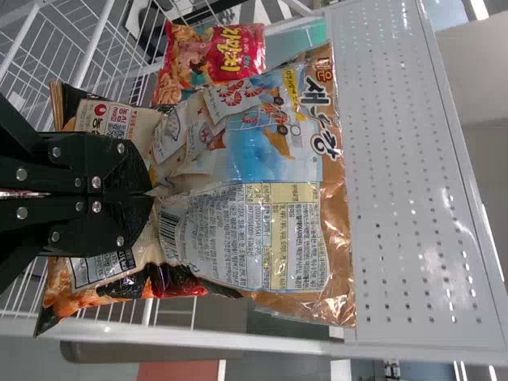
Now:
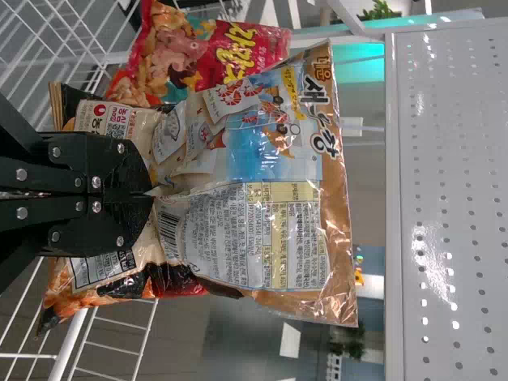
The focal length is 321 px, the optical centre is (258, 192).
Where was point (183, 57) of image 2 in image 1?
[197, 54]
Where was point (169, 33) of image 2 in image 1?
[186, 41]
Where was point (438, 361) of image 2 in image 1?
[362, 179]
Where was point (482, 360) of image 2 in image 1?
[384, 172]
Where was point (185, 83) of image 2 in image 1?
[201, 70]
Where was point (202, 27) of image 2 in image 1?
[206, 33]
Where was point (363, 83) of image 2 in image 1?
hidden
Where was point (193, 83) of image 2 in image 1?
[206, 69]
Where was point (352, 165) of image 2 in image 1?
hidden
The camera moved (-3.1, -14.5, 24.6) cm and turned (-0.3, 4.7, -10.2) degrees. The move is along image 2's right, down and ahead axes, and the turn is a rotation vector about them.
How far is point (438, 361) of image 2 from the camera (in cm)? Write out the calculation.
Match in image 1: (362, 179)
Lens distortion: small
Corrected for the turn = (362, 179) rotated by (0.3, -4.7, 10.2) degrees = (335, 194)
Shift in y = 194 − 361 = -167 px
Pixels from centre = 194 − 192 = 2 px
Depth = (focal length × move down − pixels from centre × move ahead) / shift = (321 × (-14.5) − 2 × 24.6) / (-167) = (-4654.5 − 49.2) / (-167) = -4703.7 / (-167) = 28.2 cm
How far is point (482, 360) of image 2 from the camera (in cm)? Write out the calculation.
Match in image 1: (384, 172)
Lens distortion: small
Corrected for the turn = (384, 172) rotated by (0.3, -4.7, 10.2) degrees = (356, 191)
Shift in y = 191 − 360 = -169 px
Pixels from centre = 191 − 192 = -1 px
Depth = (focal length × move down − pixels from centre × move ahead) / shift = (321 × (-14.5) − (-1) × 24.6) / (-169) = (-4654.5 − (-24.6)) / (-169) = -4629.9 / (-169) = 27.4 cm
